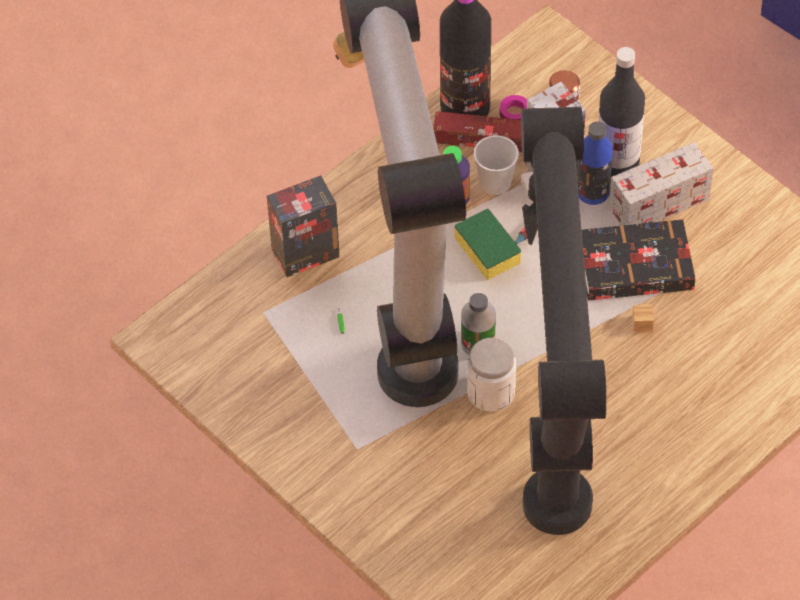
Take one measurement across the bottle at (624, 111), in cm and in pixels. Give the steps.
Actual size ≈ 7.5 cm
Endpoints: (599, 110), (643, 113)
Apparent size = √((643 - 599)² + (113 - 110)²) = 44 px
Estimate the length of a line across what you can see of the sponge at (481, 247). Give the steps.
Actual size ≈ 7.7 cm
Endpoints: (469, 257), (505, 230)
Apparent size = √((505 - 469)² + (257 - 230)²) = 45 px
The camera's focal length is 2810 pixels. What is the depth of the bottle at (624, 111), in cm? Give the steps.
Depth = focal length · actual size / apparent size = 2810 · 7.5 / 44 = 479.0 cm
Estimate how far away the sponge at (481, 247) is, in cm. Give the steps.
Depth = focal length · actual size / apparent size = 2810 · 7.7 / 45 = 480.8 cm
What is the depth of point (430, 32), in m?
6.088
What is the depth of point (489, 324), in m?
4.571
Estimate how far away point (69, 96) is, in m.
6.006
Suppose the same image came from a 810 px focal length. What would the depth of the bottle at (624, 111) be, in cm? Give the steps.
Depth = focal length · actual size / apparent size = 810 · 7.5 / 44 = 138.1 cm
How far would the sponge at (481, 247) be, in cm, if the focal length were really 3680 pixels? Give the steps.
Depth = focal length · actual size / apparent size = 3680 · 7.7 / 45 = 629.7 cm
